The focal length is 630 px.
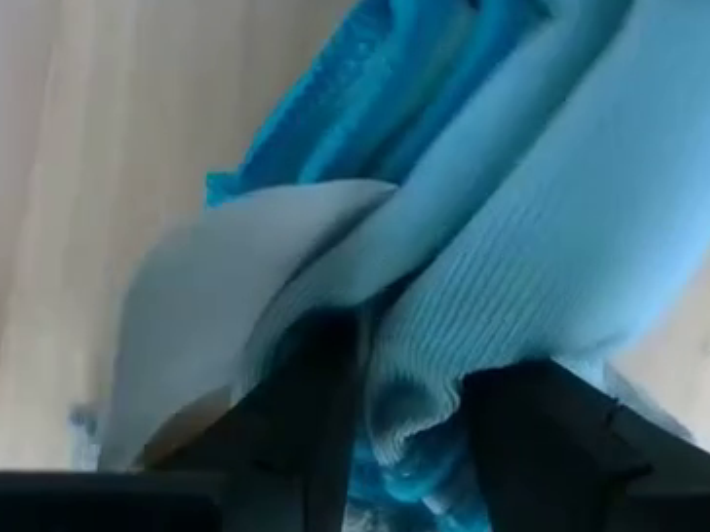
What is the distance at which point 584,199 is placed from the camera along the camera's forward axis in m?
0.082

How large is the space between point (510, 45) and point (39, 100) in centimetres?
7.0

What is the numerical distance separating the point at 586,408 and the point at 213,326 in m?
0.051

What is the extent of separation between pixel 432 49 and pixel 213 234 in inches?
1.67

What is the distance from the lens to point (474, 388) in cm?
9.0

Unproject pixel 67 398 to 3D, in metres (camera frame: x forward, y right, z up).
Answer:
(0.104, -0.047, -0.022)

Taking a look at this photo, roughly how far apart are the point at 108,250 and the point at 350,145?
42 millimetres

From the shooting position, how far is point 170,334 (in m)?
0.093

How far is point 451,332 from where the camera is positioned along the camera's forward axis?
0.278 feet

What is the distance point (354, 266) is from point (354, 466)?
3.4 centimetres

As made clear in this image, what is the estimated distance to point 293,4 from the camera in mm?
99

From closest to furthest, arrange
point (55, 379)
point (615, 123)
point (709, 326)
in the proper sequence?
point (615, 123) < point (55, 379) < point (709, 326)

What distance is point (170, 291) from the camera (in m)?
0.093

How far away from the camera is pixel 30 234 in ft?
0.315

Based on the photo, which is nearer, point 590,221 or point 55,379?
point 590,221

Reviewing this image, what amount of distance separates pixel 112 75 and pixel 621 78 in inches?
2.86

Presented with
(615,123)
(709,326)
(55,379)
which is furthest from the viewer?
(709,326)

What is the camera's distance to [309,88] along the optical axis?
9.6cm

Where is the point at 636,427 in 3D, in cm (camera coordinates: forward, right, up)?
(6.7, 3.0, -1.7)

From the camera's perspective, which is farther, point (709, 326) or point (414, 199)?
point (709, 326)

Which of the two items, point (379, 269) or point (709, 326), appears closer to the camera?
point (379, 269)

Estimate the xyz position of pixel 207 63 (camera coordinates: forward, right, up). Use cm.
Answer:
(9.7, -2.3, 3.2)

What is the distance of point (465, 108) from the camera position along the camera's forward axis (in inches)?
3.46
